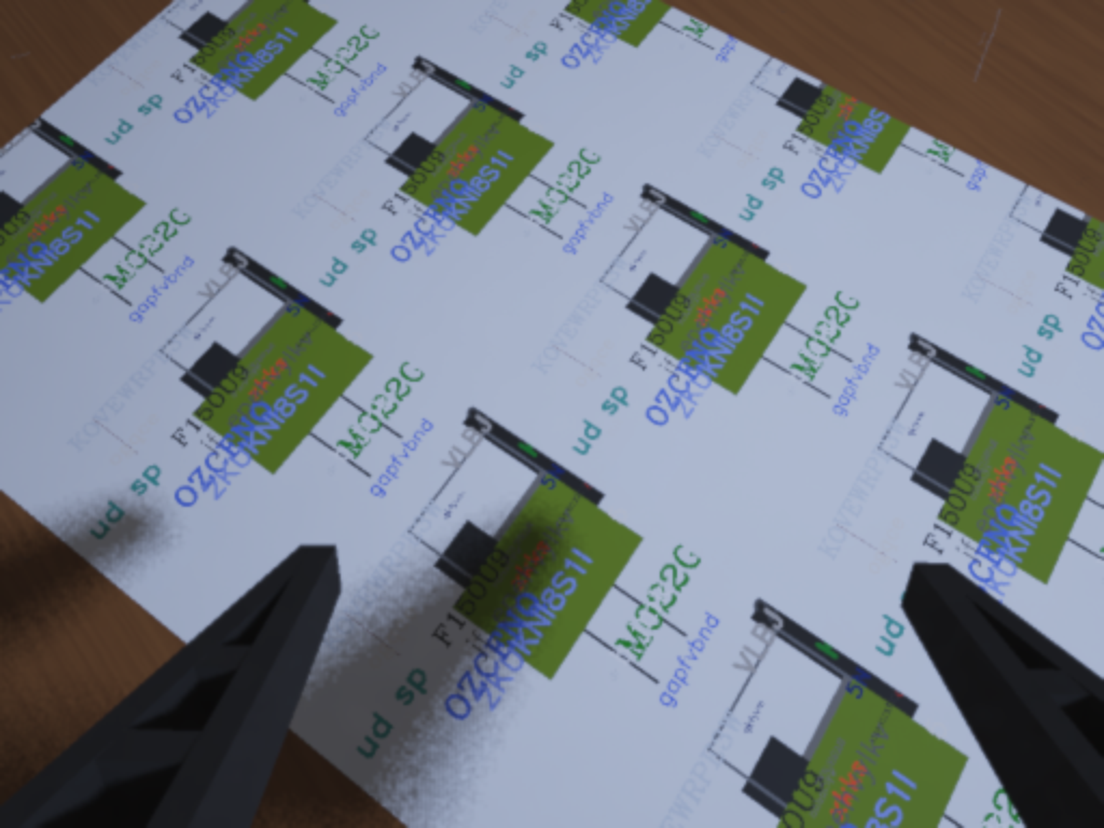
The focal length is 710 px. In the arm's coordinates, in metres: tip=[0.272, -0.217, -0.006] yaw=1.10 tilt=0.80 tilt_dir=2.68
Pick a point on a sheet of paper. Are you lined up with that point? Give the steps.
Sheet of paper: at (559, 397)
Spot straight below the gripper: (597, 609)
Error right in the image ≈ -0.010 m
Error up in the image ≈ 0.048 m
Image right, in the arm's axes = (cos(yaw), sin(yaw)) = (cos(1.10), sin(1.10)) = (0.454, 0.891)
Image up, in the arm's axes = (-sin(yaw), cos(yaw)) = (-0.891, 0.454)
Move = error right * image right + error up * image up = -0.010 * (0.454, 0.891) + 0.048 * (-0.891, 0.454) = (-0.047, 0.013) m
Target = tip + move = (0.272, -0.217) + (-0.047, 0.013) = (0.225, -0.204) m
Distance to move = sqrt((-0.047)^2 + 0.013^2) = 0.049 m
Lined up (within 0.02 m)? 0.049 >= 0.02, so no
